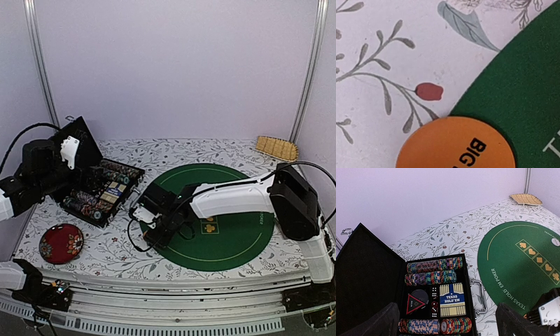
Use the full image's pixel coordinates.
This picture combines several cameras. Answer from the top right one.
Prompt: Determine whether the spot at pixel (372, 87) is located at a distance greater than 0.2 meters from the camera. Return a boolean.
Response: False

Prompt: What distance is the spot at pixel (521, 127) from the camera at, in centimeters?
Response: Roughly 9.3 centimeters from the viewpoint.

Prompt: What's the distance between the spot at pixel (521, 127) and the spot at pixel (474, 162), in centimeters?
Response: That's roughly 2.4 centimeters.

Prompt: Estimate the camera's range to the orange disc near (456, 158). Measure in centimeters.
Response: That's 8.9 centimeters.

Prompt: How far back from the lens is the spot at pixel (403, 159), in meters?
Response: Around 0.089 meters.

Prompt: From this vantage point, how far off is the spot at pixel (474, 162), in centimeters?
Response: Its depth is about 8.9 centimeters.

